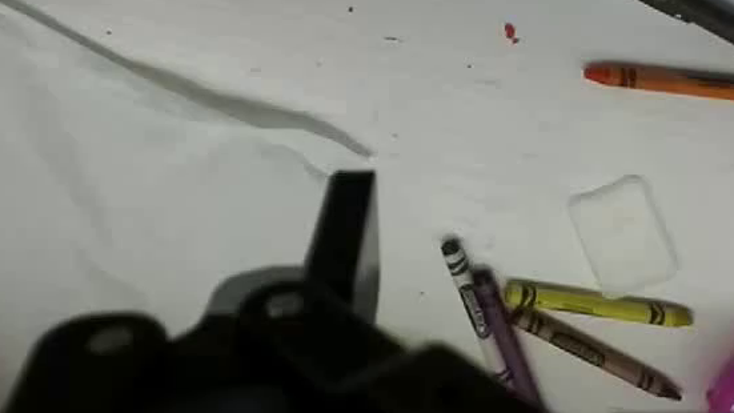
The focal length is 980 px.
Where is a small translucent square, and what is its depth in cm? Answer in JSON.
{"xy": [628, 249], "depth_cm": 44.5}
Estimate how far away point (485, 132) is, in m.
0.43
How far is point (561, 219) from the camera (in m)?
0.44
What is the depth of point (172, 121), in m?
0.43
